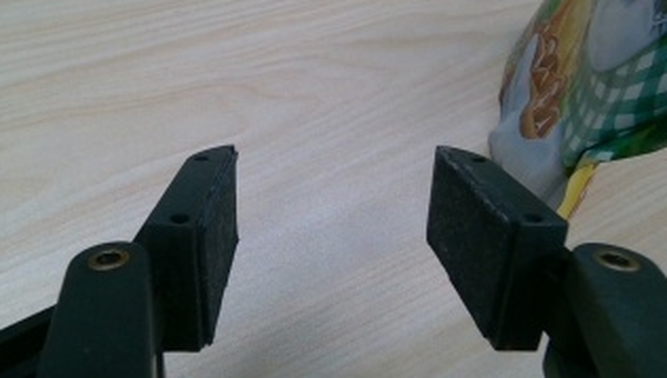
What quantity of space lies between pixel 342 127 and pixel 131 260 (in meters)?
0.119

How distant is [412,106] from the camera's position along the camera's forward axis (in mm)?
188

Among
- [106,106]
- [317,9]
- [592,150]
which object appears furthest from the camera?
[317,9]

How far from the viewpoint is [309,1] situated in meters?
0.219

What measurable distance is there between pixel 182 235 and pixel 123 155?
0.099 m

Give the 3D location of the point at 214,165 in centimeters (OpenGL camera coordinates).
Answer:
(-2.6, 0.5, -9.6)

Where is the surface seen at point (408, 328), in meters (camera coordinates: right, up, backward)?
(0.022, -0.041, -0.137)

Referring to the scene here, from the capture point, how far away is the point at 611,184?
0.178 metres

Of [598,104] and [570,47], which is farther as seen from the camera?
[570,47]

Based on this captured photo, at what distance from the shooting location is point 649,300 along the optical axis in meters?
0.067

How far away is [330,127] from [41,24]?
13.6 centimetres

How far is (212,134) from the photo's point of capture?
168 mm

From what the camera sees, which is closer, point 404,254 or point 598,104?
point 598,104

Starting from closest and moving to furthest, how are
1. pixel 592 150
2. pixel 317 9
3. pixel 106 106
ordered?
pixel 592 150 < pixel 106 106 < pixel 317 9

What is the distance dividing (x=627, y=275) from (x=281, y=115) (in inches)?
5.14

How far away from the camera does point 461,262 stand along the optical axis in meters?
0.097

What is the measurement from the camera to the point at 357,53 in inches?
7.96

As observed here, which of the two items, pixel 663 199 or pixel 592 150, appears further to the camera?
pixel 663 199

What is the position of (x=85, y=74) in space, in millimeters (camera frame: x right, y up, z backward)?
(-100, 46, -176)

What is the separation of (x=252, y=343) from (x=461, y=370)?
59 mm

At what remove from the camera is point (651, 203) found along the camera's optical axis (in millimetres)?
175

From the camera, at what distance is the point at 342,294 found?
0.140 metres

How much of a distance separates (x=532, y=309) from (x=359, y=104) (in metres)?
0.118
